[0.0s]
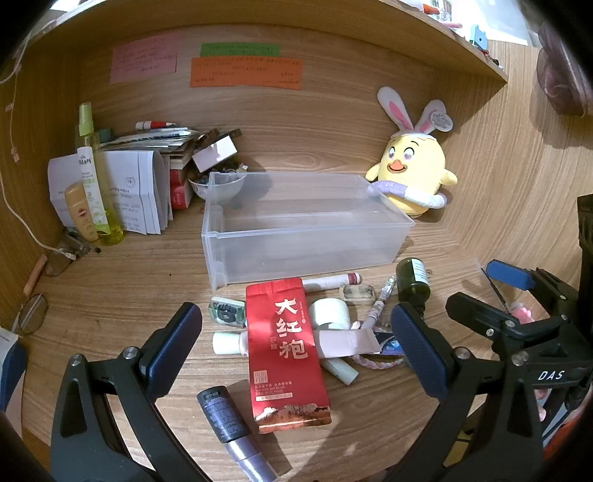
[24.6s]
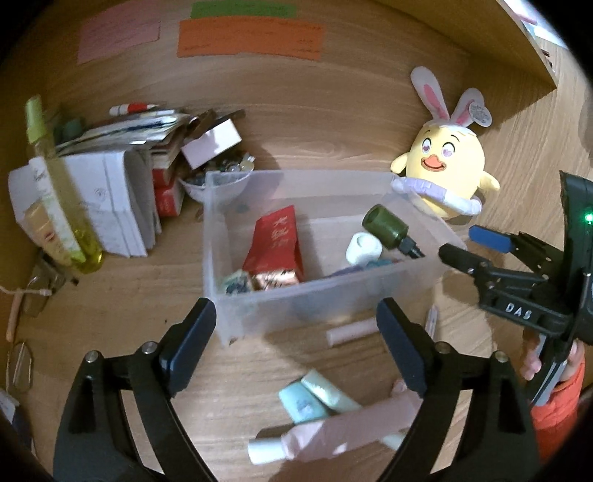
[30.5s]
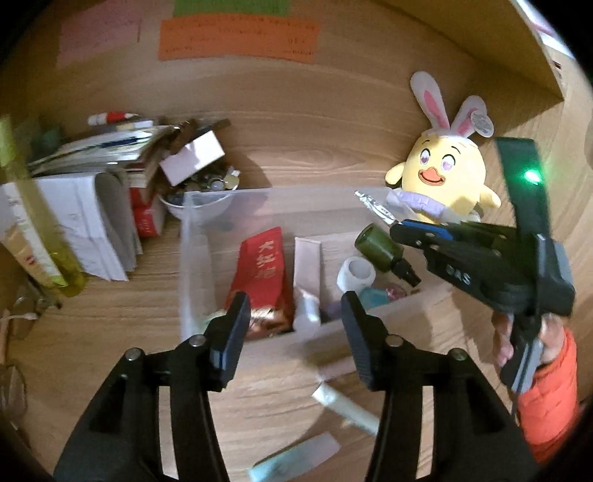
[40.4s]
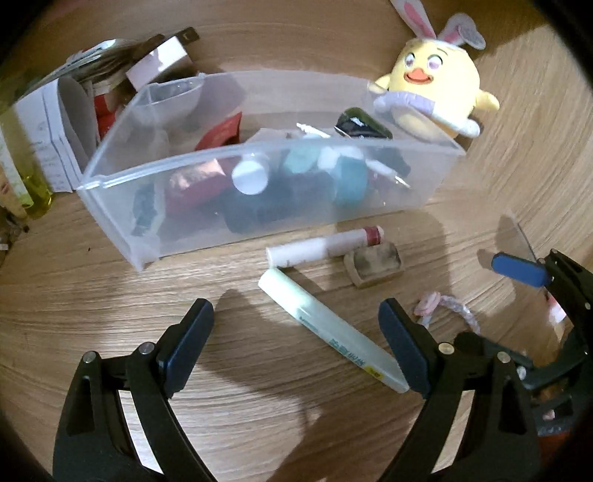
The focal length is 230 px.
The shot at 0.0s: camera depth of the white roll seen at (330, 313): 20 cm
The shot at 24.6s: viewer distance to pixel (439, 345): 7 cm
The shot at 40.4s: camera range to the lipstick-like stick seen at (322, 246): 14 cm
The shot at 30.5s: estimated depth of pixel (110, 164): 14 cm
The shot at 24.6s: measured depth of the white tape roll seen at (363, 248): 25 cm
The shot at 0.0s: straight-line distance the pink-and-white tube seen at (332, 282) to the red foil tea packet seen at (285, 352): 12 cm
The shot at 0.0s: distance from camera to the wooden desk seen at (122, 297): 21 cm
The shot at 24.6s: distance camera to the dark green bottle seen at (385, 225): 27 cm
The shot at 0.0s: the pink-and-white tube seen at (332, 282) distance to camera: 26 cm
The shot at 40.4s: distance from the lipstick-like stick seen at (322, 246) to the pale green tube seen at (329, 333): 6 cm
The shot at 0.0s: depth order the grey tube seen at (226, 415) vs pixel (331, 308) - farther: pixel (331, 308)
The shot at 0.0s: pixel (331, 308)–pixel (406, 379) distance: 11 cm
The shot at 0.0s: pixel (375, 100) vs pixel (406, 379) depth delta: 23 cm
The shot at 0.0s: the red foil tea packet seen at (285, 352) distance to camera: 16 cm
